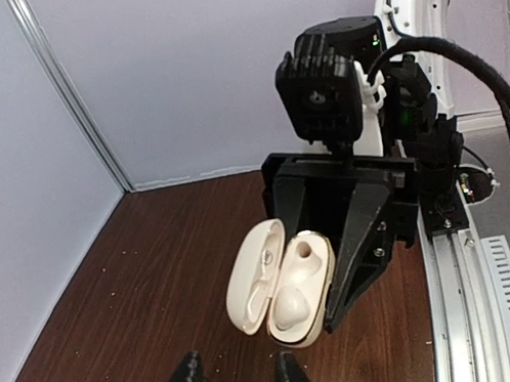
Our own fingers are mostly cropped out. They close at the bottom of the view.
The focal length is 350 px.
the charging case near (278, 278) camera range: 155 millimetres
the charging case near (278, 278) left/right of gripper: right
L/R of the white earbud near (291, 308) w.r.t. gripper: right
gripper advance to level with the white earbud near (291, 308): 42 millimetres
